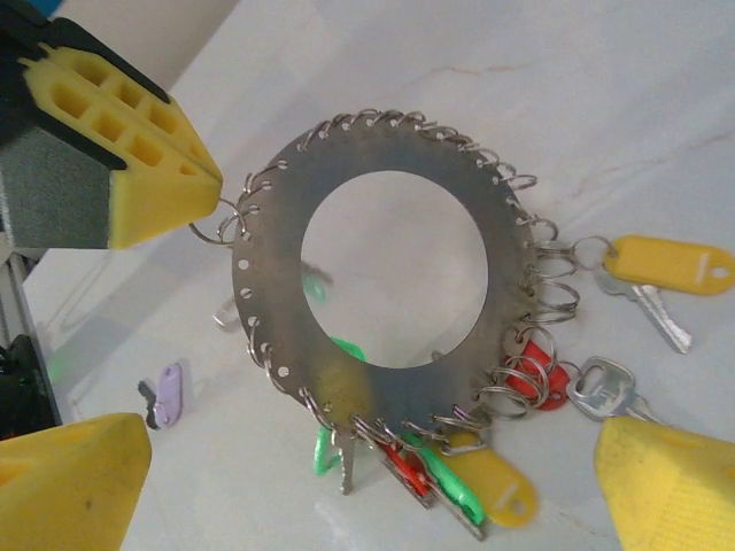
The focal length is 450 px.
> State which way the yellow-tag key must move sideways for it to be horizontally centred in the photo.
Left.
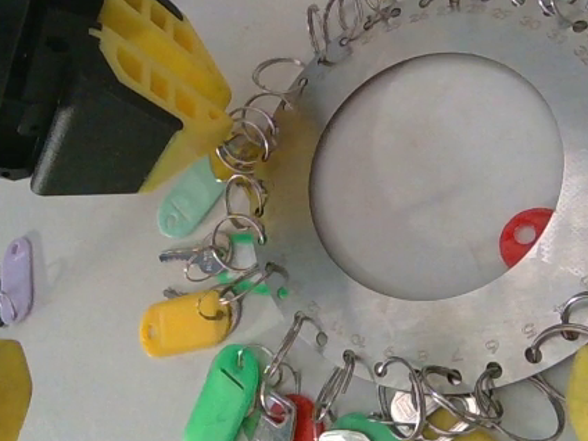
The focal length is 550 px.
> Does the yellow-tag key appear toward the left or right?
Left.
